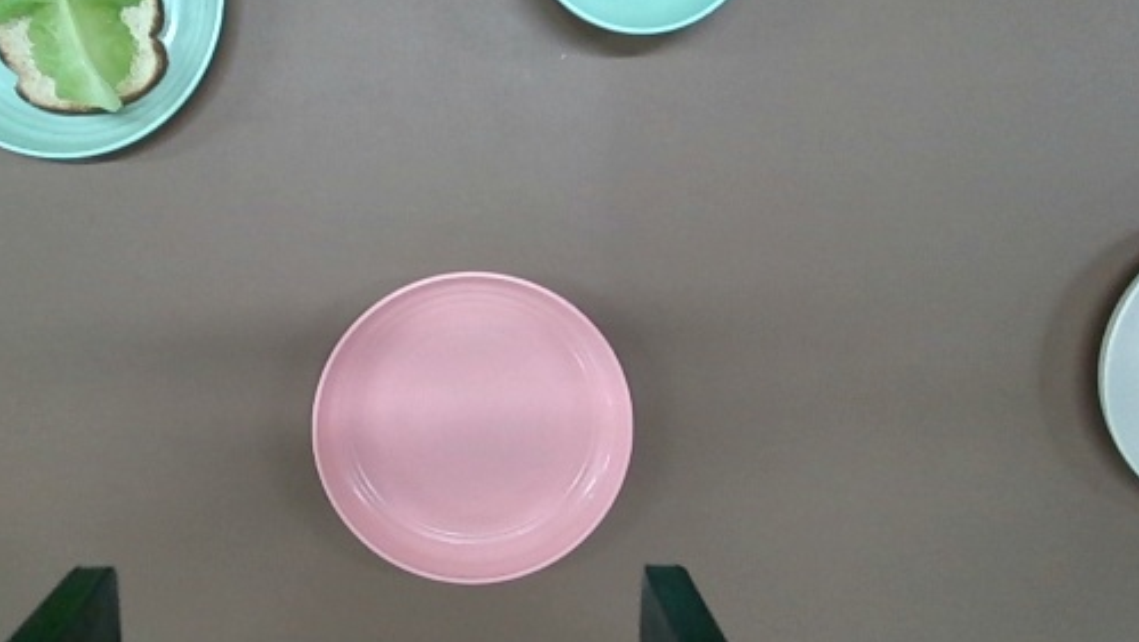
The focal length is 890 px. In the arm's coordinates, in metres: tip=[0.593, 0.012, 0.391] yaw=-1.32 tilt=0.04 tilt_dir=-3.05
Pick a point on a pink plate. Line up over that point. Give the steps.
Pink plate: pixel (473, 414)
Where the gripper would land: (427, 268)
Offset right in the picture ~ 0.028 m
Offset up in the picture ~ -0.094 m
Picture right, in the arm's axes = (cos(yaw), sin(yaw)) = (cos(-1.32), sin(-1.32)) = (0.248, -0.969)
Picture up, in the arm's axes = (-sin(yaw), cos(yaw)) = (0.969, 0.248)
Move = offset right * picture right + offset up * picture up = 0.028 * (0.248, -0.969) + (-0.094) * (0.969, 0.248) = (-0.084, -0.050) m
Goal = tip + move = (0.593, 0.012) + (-0.084, -0.050) = (0.509, -0.038) m
Distance to move = sqrt((-0.084)**2 + (-0.050)**2) = 0.098 m
Lined up before moving (within 0.02 m)? 0.098 >= 0.02, so no
